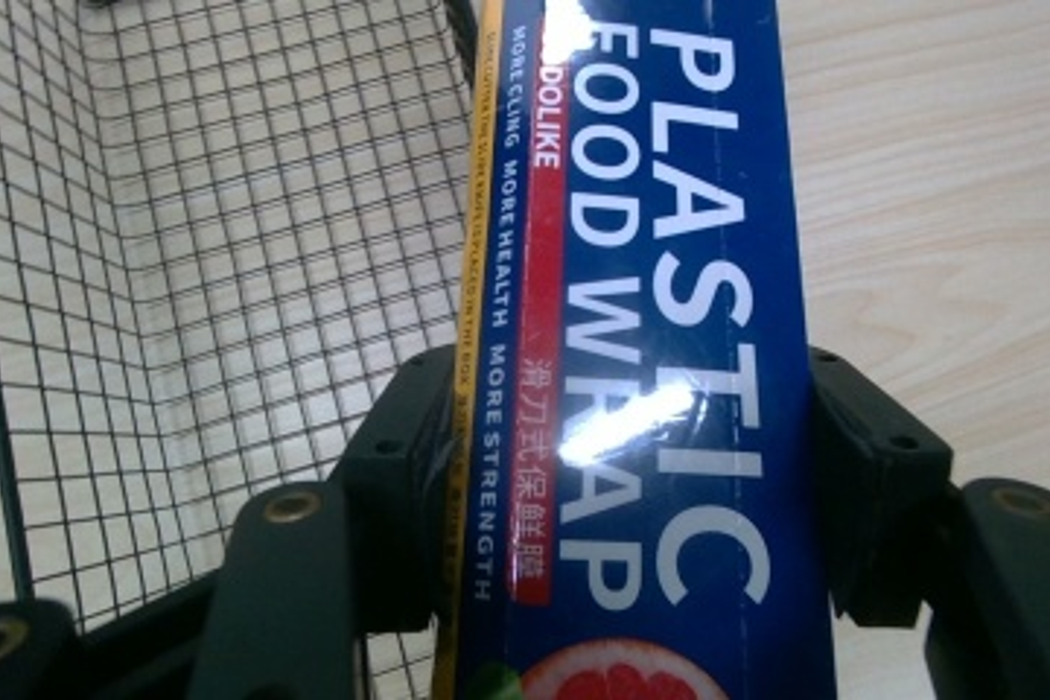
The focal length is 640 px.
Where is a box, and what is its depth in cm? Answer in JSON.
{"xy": [637, 576], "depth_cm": 7.7}
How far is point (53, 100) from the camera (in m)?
0.251
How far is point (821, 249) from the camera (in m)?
0.255
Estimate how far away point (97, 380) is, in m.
0.236
